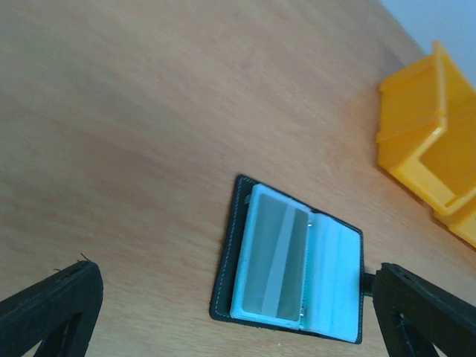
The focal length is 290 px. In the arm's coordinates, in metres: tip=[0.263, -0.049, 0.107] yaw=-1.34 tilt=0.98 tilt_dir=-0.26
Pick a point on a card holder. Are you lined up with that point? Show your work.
Card holder: at (290, 275)
Going straight down, the gripper lands at: (143, 281)
Error right in the picture ≈ 0.108 m
Error up in the picture ≈ 0.008 m
Picture right, in the arm's axes = (cos(yaw), sin(yaw)) = (cos(-1.34), sin(-1.34)) = (0.229, -0.973)
Picture up, in the arm's axes = (-sin(yaw), cos(yaw)) = (0.973, 0.229)
Move = error right × picture right + error up × picture up = 0.108 × (0.229, -0.973) + 0.008 × (0.973, 0.229) = (0.033, -0.103) m
Goal = tip + move = (0.263, -0.049) + (0.033, -0.103) = (0.296, -0.152) m
Length of the move = √(0.033² + (-0.103)²) = 0.108 m
Lined up (within 0.02 m)? 0.108 ≥ 0.02, so no
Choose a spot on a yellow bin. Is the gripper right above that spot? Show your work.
Yellow bin: at (427, 134)
Going straight down, the gripper lands at: (143, 281)
Error right in the picture ≈ 0.258 m
Error up in the picture ≈ 0.152 m
Picture right, in the arm's axes = (cos(yaw), sin(yaw)) = (cos(-1.34), sin(-1.34)) = (0.229, -0.973)
Picture up, in the arm's axes = (-sin(yaw), cos(yaw)) = (0.973, 0.229)
Move = error right × picture right + error up × picture up = 0.258 × (0.229, -0.973) + 0.152 × (0.973, 0.229) = (0.207, -0.216) m
Goal = tip + move = (0.263, -0.049) + (0.207, -0.216) = (0.470, -0.265) m
Length of the move = √(0.207² + (-0.216)²) = 0.299 m
Lined up (within 0.02 m)? 0.299 ≥ 0.02, so no
